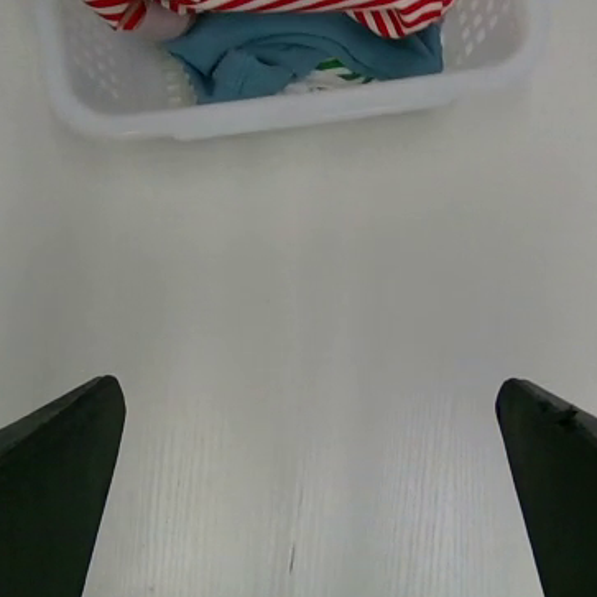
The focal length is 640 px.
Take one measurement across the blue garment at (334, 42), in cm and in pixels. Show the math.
Real span ≈ 16.0 cm
Endpoints: (182, 61), (440, 30)
Span in pixels = √((440 − 182)² + (61 − 30)²) = 260 px
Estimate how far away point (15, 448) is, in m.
0.098
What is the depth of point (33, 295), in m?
0.403
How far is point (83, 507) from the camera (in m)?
0.122
